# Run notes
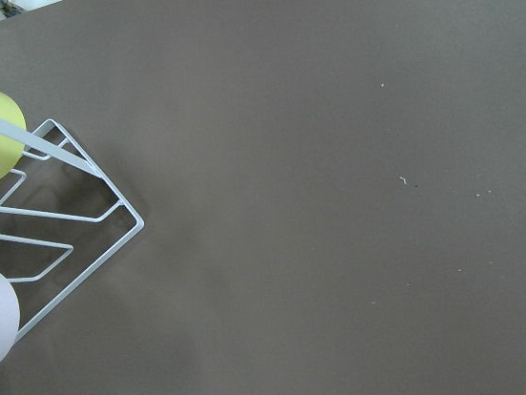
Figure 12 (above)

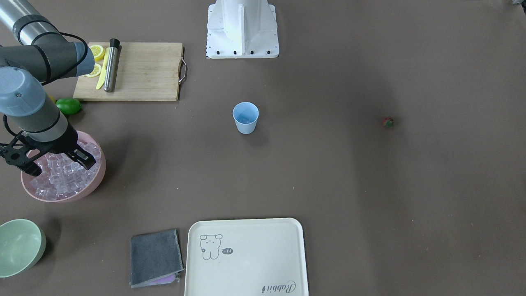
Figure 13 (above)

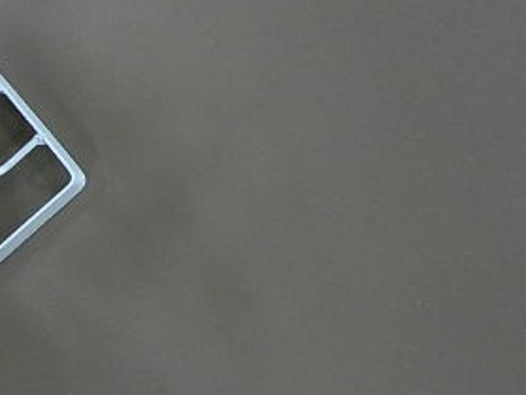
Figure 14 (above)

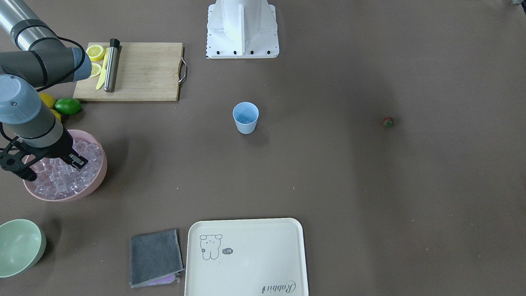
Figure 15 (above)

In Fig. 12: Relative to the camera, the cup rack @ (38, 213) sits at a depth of 30.2 centimeters.
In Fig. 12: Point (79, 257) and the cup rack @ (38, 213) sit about 9.5 centimeters from each other.
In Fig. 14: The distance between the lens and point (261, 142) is 38.7 centimeters.
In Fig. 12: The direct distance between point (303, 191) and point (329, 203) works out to 2.4 centimeters.
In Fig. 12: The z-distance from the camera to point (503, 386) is 34.1 centimeters.
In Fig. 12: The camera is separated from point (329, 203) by 37.6 centimeters.
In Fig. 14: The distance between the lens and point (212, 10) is 39.6 centimeters.
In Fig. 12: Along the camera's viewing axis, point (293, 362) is 35.8 centimeters out.
